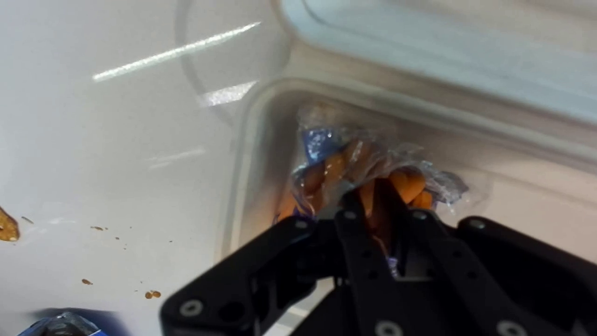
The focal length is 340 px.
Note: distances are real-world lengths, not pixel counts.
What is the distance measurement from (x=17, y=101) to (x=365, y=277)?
0.827 feet

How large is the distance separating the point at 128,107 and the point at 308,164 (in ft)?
0.39

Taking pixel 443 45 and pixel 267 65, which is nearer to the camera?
pixel 443 45

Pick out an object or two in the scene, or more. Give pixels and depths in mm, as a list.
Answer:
- bag (319, 144): 171 mm

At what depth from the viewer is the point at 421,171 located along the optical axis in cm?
17.0

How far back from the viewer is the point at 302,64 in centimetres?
16.9

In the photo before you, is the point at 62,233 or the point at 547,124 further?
the point at 62,233

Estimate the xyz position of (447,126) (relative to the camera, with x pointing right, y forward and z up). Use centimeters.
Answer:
(7.3, 17.0, 2.1)

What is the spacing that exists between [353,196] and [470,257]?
0.06 metres

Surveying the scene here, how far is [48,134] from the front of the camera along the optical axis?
232mm

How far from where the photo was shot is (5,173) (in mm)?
264

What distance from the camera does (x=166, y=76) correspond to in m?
0.19

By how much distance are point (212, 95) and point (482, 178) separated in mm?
152

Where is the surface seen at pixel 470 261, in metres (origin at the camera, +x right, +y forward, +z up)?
(0.046, 0.093, -0.025)

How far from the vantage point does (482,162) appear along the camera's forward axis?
176 mm

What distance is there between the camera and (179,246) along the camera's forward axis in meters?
0.27

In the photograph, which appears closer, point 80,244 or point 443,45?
point 443,45

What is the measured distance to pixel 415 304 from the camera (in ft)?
0.28
